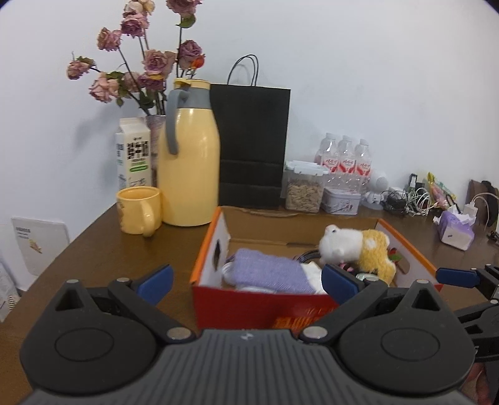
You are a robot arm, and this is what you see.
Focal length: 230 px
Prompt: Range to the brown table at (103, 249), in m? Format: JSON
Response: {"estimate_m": 0.374}

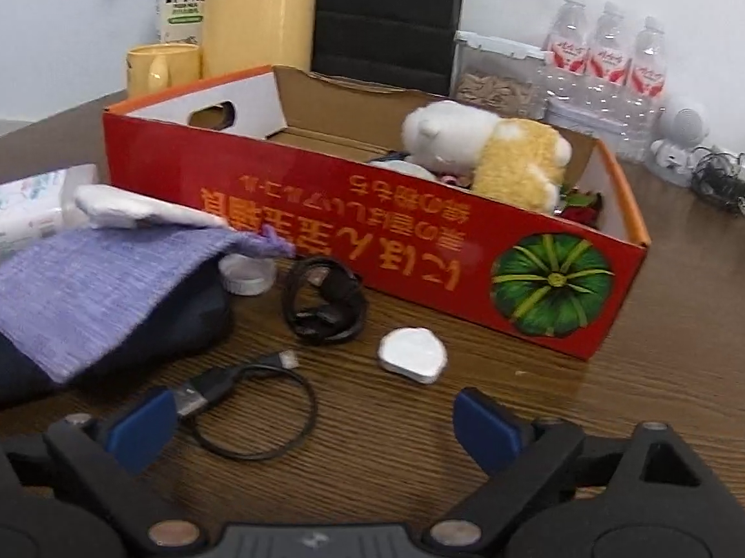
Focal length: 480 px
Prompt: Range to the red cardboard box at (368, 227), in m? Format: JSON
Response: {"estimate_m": 0.241}

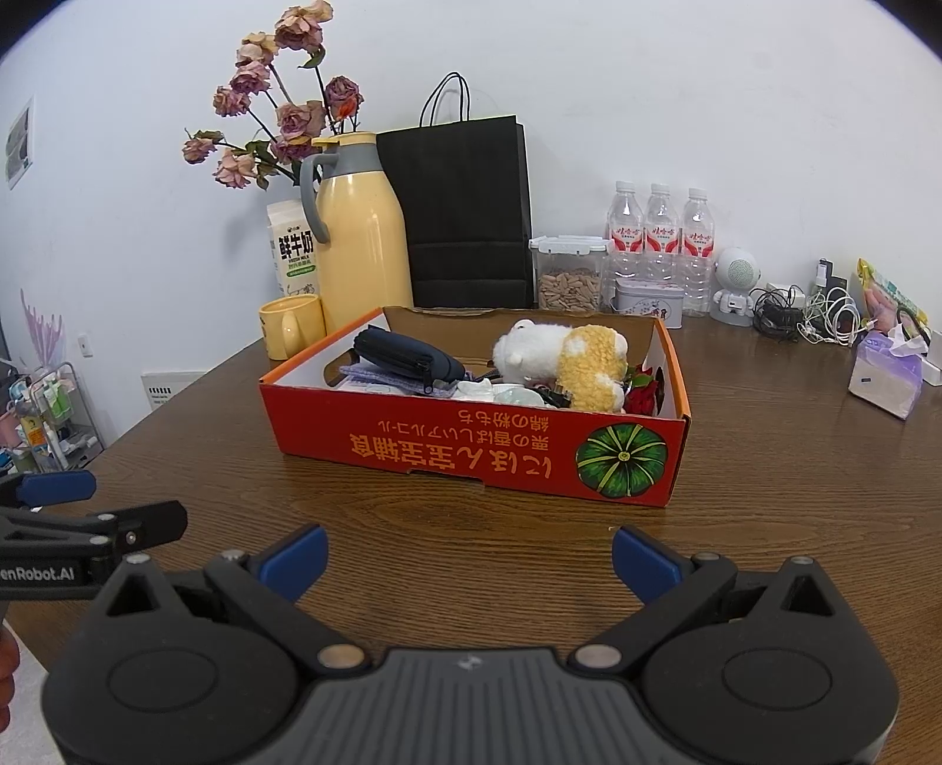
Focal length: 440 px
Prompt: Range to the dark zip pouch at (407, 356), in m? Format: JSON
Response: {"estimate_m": 0.342}

